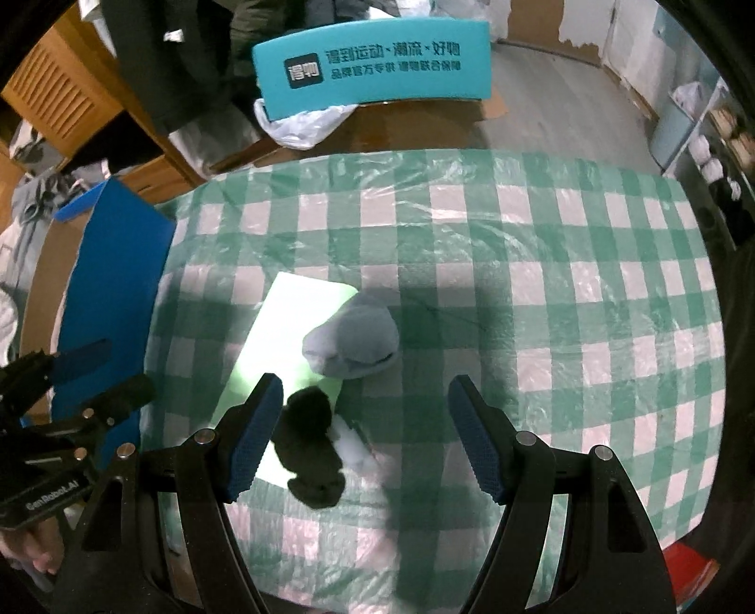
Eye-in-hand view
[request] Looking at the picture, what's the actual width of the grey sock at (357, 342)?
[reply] Around 6.1 centimeters
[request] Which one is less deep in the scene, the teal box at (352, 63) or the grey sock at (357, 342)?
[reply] The grey sock
